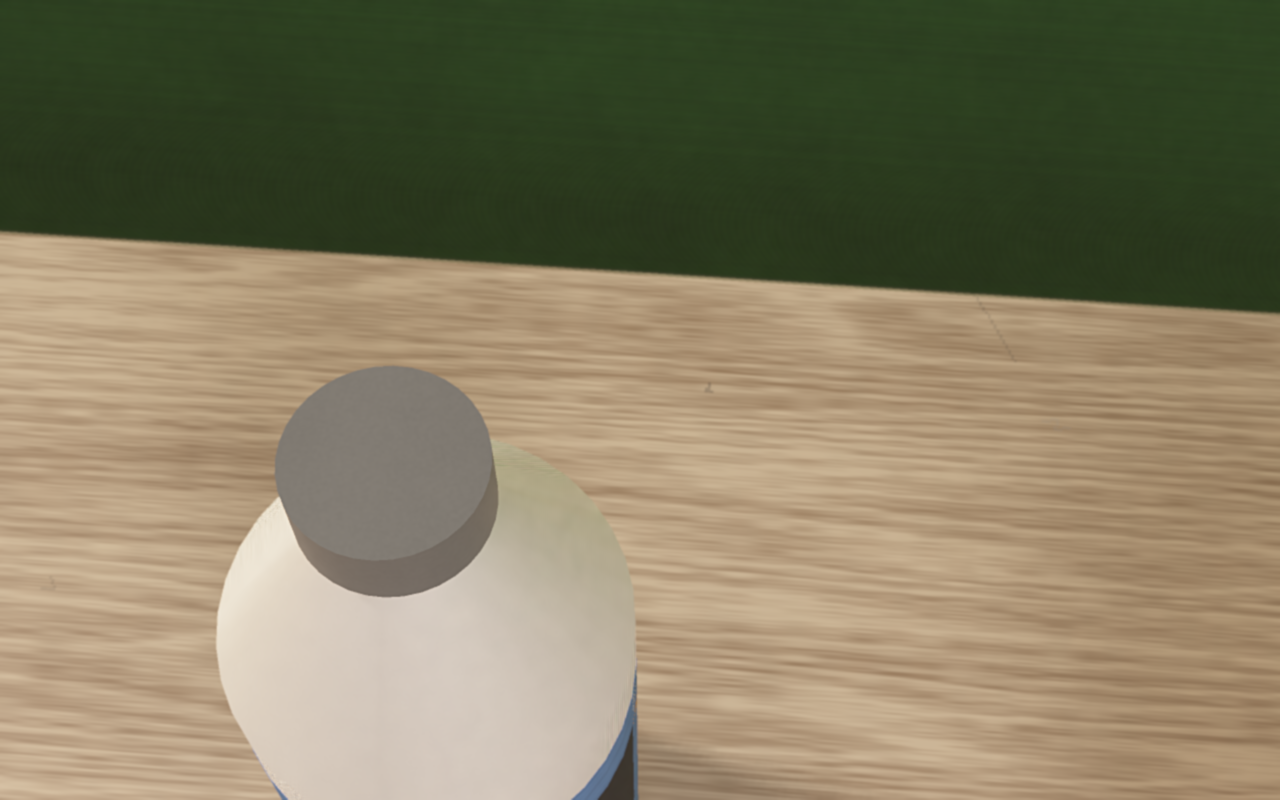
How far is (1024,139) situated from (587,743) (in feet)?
1.598

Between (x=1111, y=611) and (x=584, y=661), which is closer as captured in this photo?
(x=584, y=661)

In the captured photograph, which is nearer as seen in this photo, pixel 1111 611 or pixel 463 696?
pixel 463 696

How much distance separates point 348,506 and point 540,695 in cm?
5.2

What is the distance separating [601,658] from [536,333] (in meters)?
0.200

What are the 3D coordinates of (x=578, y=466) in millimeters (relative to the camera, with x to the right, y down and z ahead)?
(-15, 17, 476)

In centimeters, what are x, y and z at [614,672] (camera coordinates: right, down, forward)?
(-0.4, 4.4, 30.7)

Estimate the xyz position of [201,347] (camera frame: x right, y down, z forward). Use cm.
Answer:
(-11.3, -1.4, 49.3)

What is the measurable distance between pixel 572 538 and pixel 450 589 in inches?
1.29

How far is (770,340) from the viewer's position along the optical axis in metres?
0.493

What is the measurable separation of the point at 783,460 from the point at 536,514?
0.616ft

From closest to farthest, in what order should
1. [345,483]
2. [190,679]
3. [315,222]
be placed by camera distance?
[345,483], [190,679], [315,222]

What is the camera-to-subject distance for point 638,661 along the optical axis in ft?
1.482

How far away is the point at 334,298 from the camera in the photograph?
50.0 centimetres

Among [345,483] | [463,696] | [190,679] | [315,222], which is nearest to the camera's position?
[345,483]

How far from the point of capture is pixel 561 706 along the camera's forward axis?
0.978ft

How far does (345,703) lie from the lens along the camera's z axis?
28.7 centimetres

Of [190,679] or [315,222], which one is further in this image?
[315,222]

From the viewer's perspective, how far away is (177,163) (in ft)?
2.616

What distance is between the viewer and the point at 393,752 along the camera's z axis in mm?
290

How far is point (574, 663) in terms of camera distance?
0.298 meters

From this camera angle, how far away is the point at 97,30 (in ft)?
2.372

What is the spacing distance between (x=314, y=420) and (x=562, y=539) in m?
0.051
